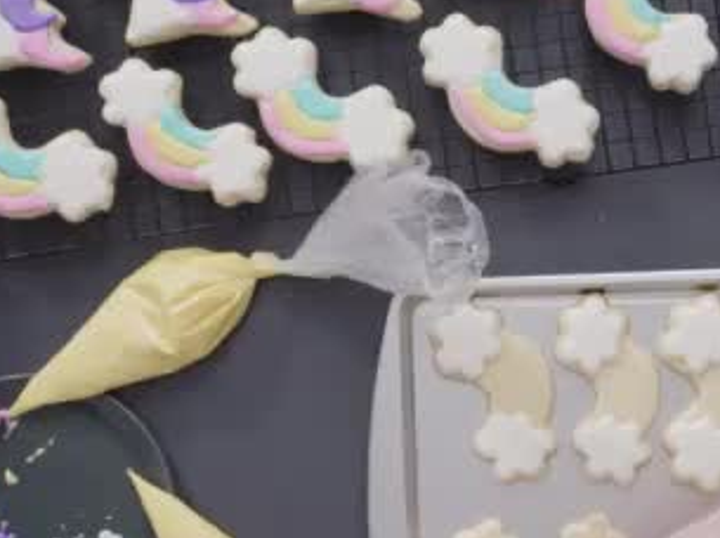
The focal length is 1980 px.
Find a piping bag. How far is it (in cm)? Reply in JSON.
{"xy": [223, 284], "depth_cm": 114.5}
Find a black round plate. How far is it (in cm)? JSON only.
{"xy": [38, 506], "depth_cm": 116.5}
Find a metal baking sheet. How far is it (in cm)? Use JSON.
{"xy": [652, 510], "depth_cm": 114.1}
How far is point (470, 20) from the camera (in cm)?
114.7
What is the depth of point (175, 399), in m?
1.167
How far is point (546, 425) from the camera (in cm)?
114.2
